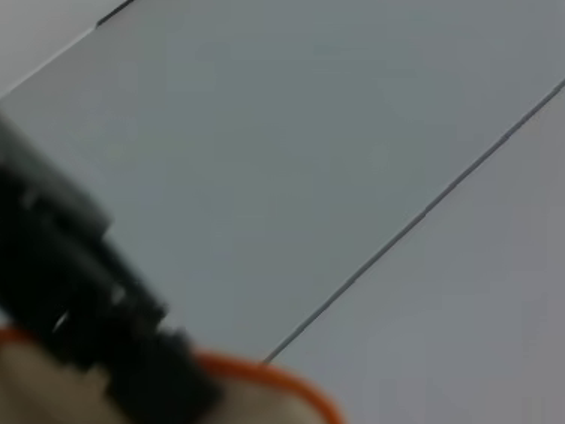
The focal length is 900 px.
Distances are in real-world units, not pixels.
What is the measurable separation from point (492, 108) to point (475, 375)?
0.210m

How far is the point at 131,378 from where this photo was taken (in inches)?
6.71

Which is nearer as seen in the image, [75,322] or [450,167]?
[75,322]

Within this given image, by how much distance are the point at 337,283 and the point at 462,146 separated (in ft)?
0.449

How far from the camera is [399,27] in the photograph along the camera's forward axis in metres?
0.733

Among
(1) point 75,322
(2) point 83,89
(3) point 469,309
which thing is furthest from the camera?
(2) point 83,89

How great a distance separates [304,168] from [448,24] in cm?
17.3

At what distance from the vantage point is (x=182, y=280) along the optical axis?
0.630m

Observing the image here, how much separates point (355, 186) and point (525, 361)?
17.3 cm

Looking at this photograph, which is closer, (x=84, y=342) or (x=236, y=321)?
(x=84, y=342)

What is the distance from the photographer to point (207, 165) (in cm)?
69.3

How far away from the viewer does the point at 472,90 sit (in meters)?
0.671

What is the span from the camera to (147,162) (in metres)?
0.710

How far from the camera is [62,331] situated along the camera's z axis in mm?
164

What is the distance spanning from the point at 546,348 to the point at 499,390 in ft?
0.122

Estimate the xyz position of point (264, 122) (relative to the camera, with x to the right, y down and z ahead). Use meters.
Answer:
(-0.014, -0.070, 0.706)

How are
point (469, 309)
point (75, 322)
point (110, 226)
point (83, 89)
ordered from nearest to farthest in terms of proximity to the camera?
point (75, 322) → point (469, 309) → point (110, 226) → point (83, 89)

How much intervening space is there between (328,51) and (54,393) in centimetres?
59.0

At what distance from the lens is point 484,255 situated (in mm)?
582

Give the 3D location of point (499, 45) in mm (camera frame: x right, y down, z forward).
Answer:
(164, -126, 692)

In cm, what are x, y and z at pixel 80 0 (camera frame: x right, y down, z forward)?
(-18.7, -19.5, 82.3)

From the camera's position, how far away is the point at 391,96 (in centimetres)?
68.8
